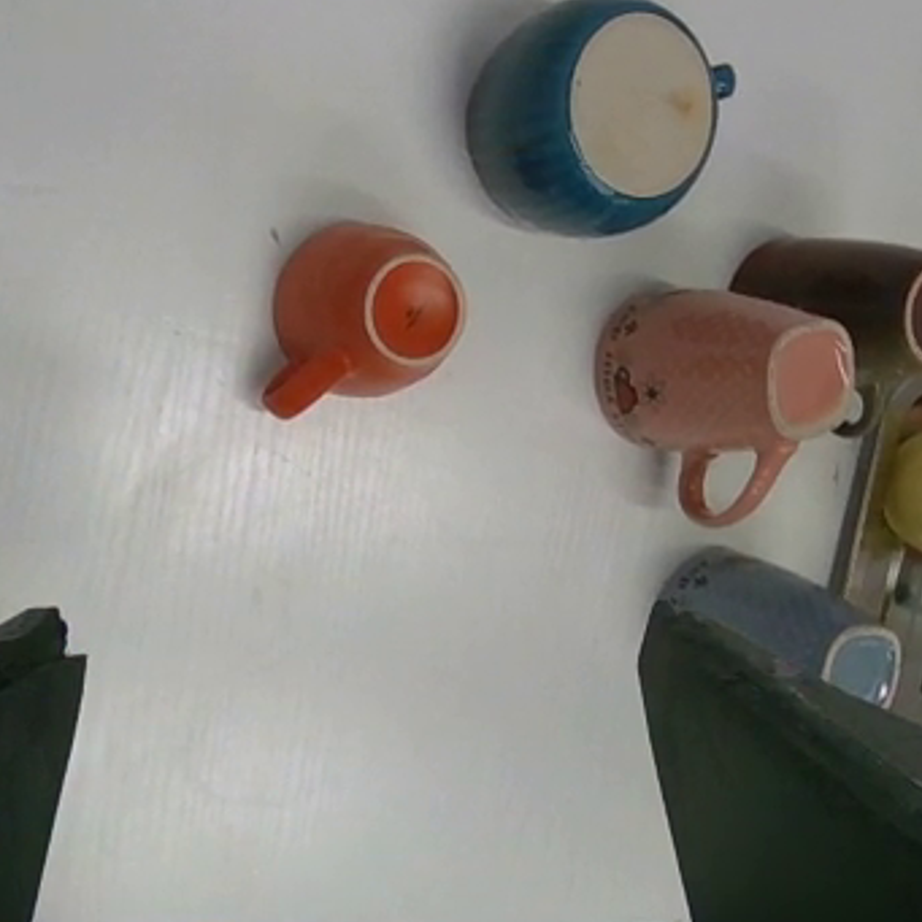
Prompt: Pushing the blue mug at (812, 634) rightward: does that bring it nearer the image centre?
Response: no

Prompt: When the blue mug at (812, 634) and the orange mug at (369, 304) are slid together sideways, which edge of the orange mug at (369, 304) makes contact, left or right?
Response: right

